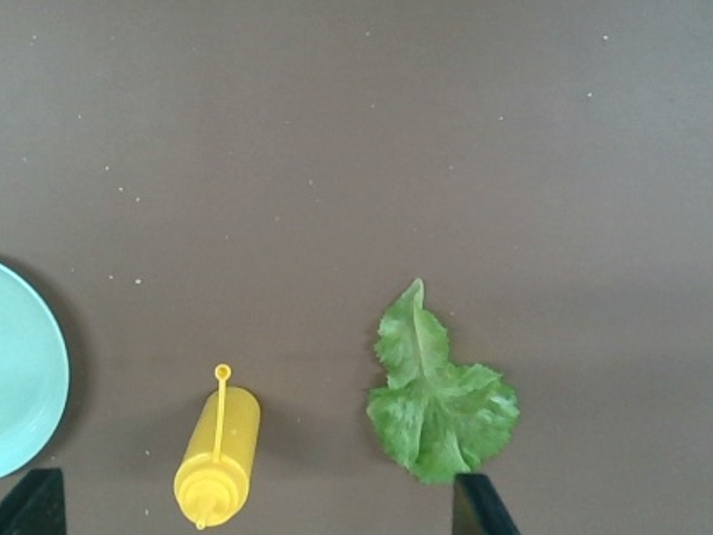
Q: If the photo is flipped horizontally, on which side of the leaf seen at (443, 416) would the yellow squeeze bottle seen at (214, 470) appear: right or left?
A: right
Q: Of the yellow squeeze bottle seen at (214, 470) and the leaf seen at (443, 416), how many sit further left in the photo than the leaf seen at (443, 416): one or none?
A: one
